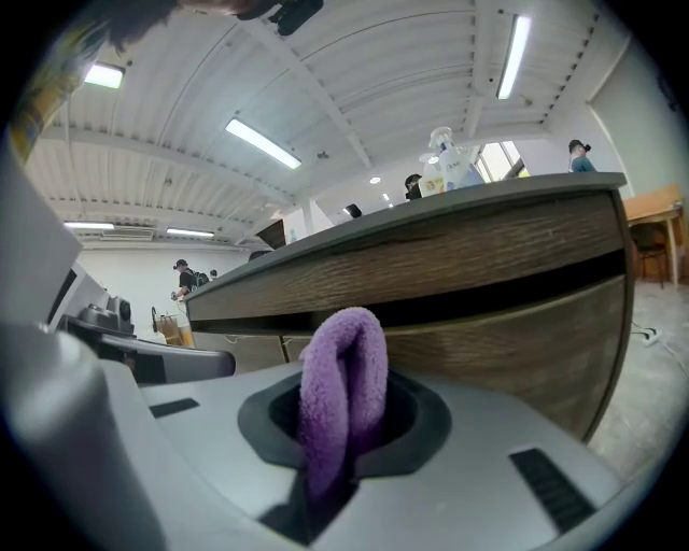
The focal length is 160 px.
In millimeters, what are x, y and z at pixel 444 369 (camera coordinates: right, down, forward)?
(73, 70, 103)

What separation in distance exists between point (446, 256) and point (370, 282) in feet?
0.183

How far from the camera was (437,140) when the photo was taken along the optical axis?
19.9cm

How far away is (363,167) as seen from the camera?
8.789 ft

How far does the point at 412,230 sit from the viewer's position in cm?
10.5

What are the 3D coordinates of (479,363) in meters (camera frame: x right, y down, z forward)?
(0.097, 0.063, 0.092)

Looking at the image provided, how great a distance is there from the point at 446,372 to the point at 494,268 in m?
0.083

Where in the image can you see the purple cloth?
(342,393)

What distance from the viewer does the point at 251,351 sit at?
19.9 centimetres

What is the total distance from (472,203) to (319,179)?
3.562m

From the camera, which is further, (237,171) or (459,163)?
(237,171)

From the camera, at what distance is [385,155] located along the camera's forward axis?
2498 mm

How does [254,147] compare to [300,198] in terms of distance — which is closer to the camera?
[254,147]

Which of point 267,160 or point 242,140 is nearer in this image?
point 242,140

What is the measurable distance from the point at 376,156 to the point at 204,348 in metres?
3.394

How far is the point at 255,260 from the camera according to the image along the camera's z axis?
0.165m

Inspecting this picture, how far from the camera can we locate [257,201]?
125.93 inches

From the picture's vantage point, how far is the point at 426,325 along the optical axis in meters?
0.110
